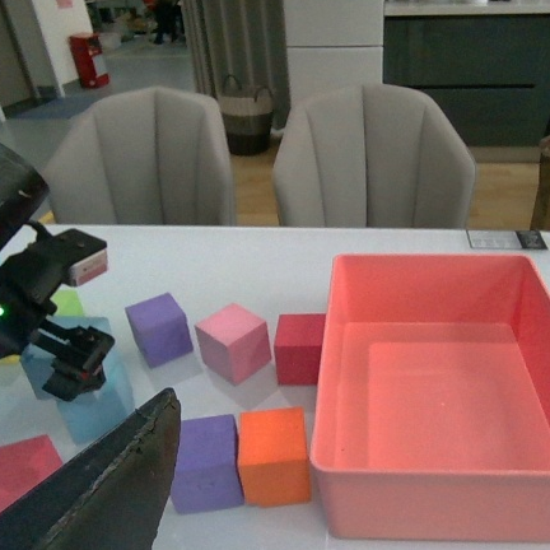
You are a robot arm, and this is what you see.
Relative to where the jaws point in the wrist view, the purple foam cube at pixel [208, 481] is 284mm down.
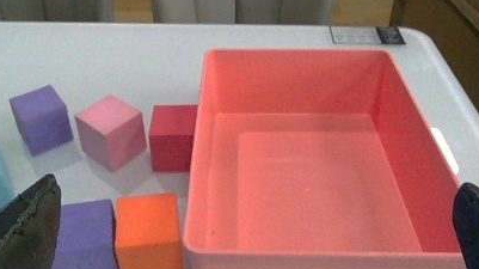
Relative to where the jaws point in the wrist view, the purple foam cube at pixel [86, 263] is 285mm down.
